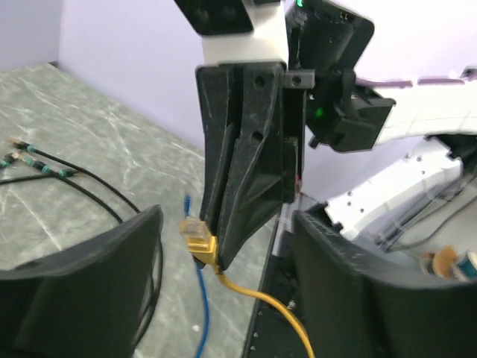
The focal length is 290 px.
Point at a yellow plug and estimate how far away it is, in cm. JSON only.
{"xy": [201, 242], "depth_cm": 15.2}
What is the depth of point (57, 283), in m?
0.062
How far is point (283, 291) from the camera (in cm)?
50.2
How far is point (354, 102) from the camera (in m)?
0.280
